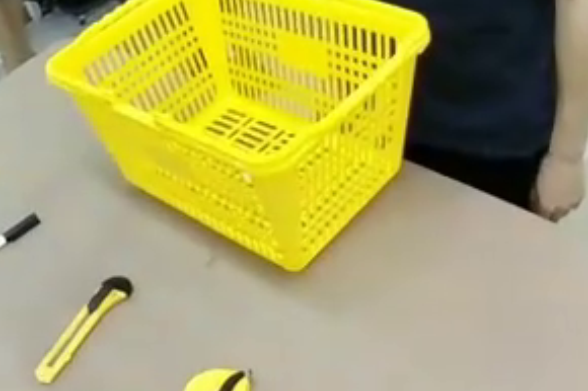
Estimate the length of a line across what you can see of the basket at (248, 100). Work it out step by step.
Physical span ≈ 37.0 cm
Edges: (112, 13), (398, 166)
Apparent span = √((398 - 112)² + (166 - 13)²) = 324 px
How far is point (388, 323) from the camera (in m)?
0.673
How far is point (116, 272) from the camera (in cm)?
81.4
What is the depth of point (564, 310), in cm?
62.4
